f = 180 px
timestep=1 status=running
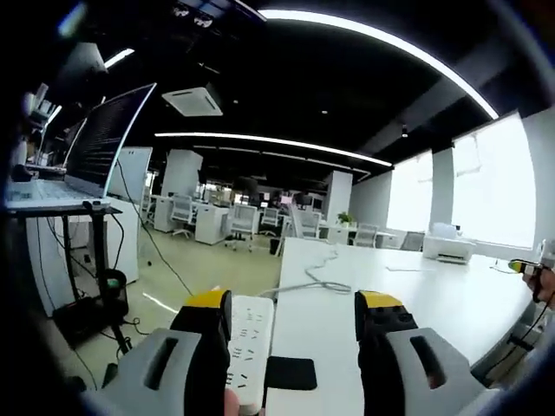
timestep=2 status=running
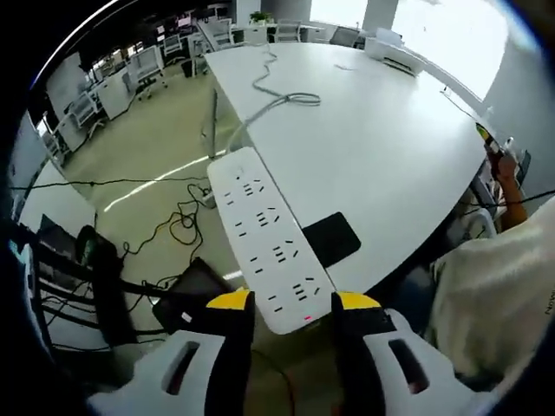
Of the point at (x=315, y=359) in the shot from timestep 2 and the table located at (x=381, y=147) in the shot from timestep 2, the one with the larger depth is the point at (x=315, y=359) in the shot from timestep 2.
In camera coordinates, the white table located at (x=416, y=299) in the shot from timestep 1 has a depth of 0.34 meters.
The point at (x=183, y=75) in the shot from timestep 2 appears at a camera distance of 2.32 meters.
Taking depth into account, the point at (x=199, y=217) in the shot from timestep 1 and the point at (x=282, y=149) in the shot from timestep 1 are 3.04 meters apart.
